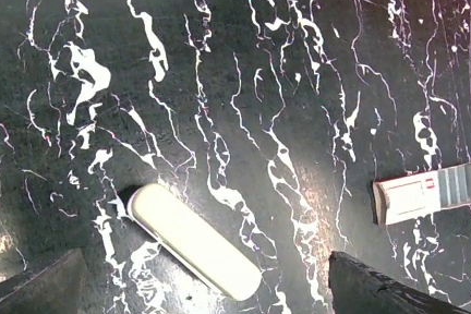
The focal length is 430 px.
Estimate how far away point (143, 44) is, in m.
0.321
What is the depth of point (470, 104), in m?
0.436
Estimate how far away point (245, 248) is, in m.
0.351
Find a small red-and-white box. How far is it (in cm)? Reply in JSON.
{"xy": [427, 192], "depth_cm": 40.2}
